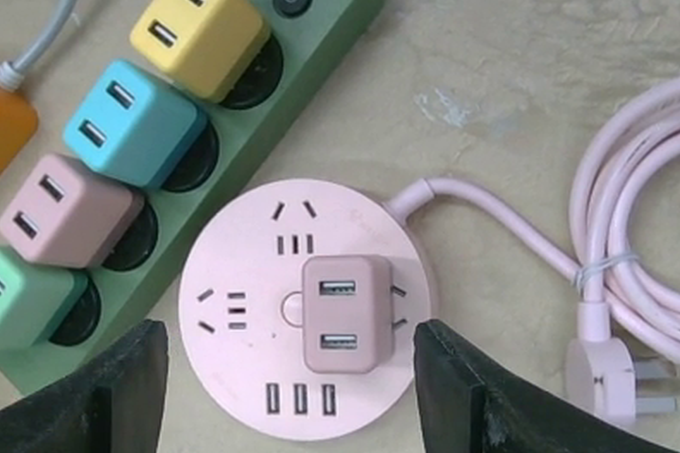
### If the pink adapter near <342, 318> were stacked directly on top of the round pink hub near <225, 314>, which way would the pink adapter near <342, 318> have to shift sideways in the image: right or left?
left

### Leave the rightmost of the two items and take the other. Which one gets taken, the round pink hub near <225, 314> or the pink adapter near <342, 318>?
the round pink hub

